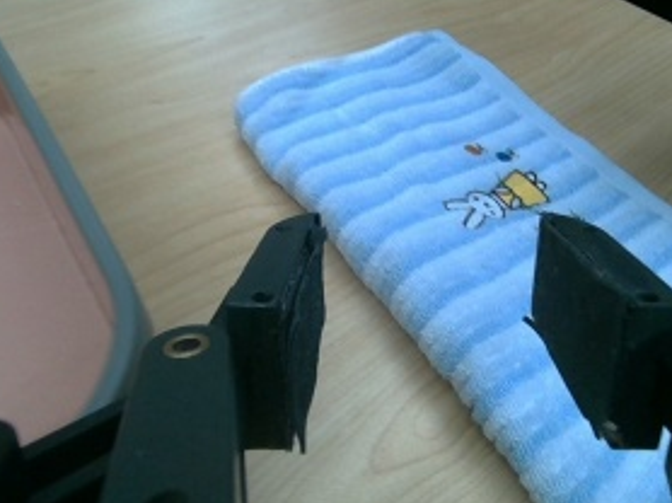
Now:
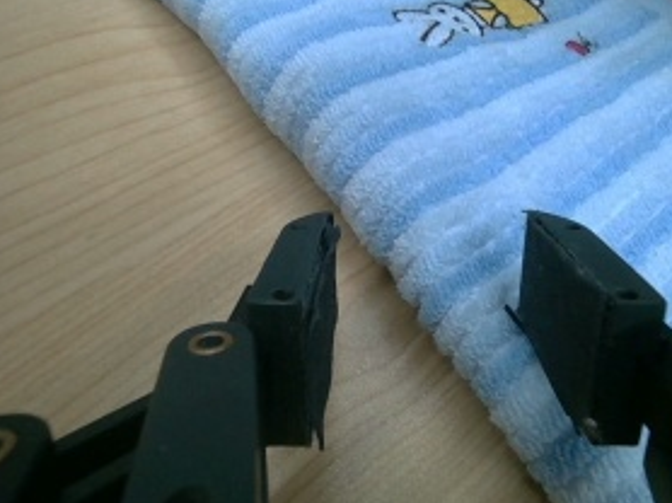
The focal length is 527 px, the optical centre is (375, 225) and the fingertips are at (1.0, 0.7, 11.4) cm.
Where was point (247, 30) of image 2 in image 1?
[351, 220]
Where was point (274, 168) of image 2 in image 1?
[366, 310]
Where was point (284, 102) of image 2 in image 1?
[377, 270]
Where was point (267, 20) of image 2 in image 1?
[363, 212]
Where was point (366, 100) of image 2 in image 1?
[432, 272]
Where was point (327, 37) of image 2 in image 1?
[404, 227]
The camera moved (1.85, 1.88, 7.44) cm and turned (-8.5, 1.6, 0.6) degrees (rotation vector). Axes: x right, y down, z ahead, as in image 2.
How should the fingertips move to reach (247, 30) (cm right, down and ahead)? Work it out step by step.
Same point in image 1: (351, 220)
Lens distortion: small
With the camera's turn undone = (351, 220) rotated by (8.5, -1.6, -0.6) degrees = (335, 141)
Shift in y = 141 - 30 = 111 px
Pixels from centre = 141 - 225 = -84 px
Depth = (focal length · move down - pixels from centre · move ahead) / shift = (527 · 1.88 - (-84) · 7.44) / 111 = (990.76 - (-624.96)) / 111 = 1615.72 / 111 = 14.6 cm
Right of the camera = (x - centre x) · depth / focal length = (247 - 375) · 14.6 / 527 = -3.5 cm
Down from the camera = (y - centre y) · depth / focal length = (30 - 225) · 14.6 / 527 = -5.4 cm
Offset = (right, down, depth) - fingertips = (-3.5, -5.4, 14.6) - (1.0, 0.7, 11.4) = (-4.5, -6.1, 3.2) cm
Between the fingers? no
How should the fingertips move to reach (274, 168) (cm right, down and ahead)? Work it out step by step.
Same point in image 1: (366, 310)
Lens distortion: small
With the camera's turn undone = (366, 310) rotated by (8.5, -1.6, -0.6) degrees = (352, 231)
Shift in x = 352 - 274 = 78 px
Pixels from centre = 352 - 375 = -23 px
Depth = (focal length · move right - pixels from centre · move ahead) / shift = (527 · 1.85 - (-23) · 7.44) / 78 = (974.95 - (-171.12)) / 78 = 1146.07 / 78 = 14.7 cm
Right of the camera = (x - centre x) · depth / focal length = (274 - 375) · 14.7 / 527 = -2.8 cm
Down from the camera = (y - centre y) · depth / focal length = (168 - 225) · 14.7 / 527 = -1.6 cm
Offset = (right, down, depth) - fingertips = (-2.8, -1.6, 14.7) - (1.0, 0.7, 11.4) = (-3.8, -2.3, 3.3) cm
Between the fingers? no
